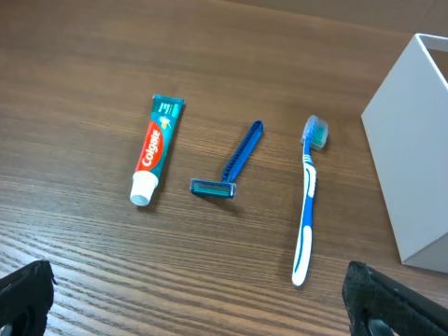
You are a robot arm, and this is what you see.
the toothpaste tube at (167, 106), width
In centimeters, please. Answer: I'd say 2.2 centimeters.
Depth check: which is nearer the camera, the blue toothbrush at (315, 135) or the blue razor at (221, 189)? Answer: It looks like the blue razor is nearer.
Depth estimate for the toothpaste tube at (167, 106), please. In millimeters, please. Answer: 321 millimeters.
